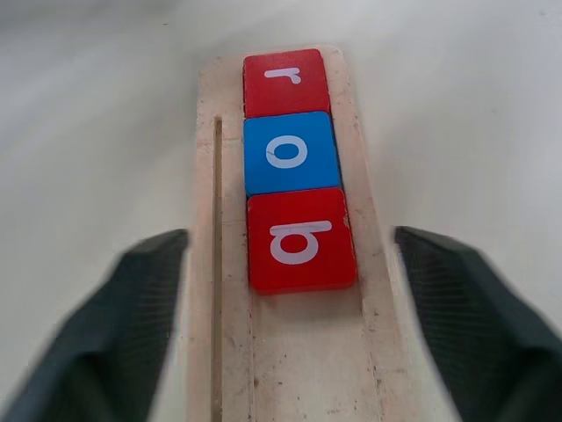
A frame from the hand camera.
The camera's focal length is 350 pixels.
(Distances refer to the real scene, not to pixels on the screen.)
**Question:** For the log: distance between the point at [166, 241] and the point at [192, 348]?
**Answer:** 1.3 inches

**Question:** camera to the point at [347, 373] distance pls
**Answer:** 3.9 inches

**Question:** In this picture, how far from the camera is the point at [327, 244]?
**Answer:** 4.1 inches

**Question:** How far is the point at [265, 151] from where the picture was taken?
**Answer:** 4.8 inches

